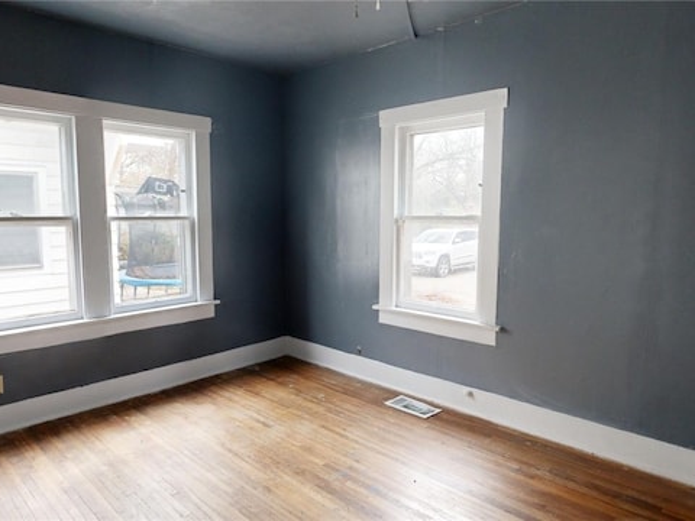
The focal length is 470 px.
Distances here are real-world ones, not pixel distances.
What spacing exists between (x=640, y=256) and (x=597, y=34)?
1271mm

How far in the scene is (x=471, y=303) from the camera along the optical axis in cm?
342

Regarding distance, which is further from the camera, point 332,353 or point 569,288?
point 332,353

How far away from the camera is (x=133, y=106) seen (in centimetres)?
344

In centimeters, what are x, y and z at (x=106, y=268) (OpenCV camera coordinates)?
(-176, 6, 336)

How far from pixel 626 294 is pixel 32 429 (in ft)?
12.3

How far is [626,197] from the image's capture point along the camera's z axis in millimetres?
2700

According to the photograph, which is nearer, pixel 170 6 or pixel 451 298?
pixel 170 6

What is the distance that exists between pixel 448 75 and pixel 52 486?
346cm

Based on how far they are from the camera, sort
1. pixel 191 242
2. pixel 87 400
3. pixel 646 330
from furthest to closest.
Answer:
pixel 191 242, pixel 87 400, pixel 646 330

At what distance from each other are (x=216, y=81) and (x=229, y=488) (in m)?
3.15

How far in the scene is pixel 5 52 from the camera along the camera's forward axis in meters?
2.84

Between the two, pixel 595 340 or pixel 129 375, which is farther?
pixel 129 375

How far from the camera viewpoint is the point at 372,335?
399 cm

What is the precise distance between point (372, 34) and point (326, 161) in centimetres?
114

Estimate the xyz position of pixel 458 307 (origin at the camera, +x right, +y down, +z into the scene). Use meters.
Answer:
(0.81, 0.34, 3.51)

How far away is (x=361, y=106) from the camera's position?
390cm

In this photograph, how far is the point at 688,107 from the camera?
248 centimetres

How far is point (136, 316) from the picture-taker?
356 centimetres

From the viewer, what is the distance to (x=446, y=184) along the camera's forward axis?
3503 millimetres

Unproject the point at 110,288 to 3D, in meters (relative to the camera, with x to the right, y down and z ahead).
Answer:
(-1.75, 0.21, 3.41)

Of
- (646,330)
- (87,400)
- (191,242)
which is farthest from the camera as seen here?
(191,242)

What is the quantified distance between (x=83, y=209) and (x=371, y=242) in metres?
2.17
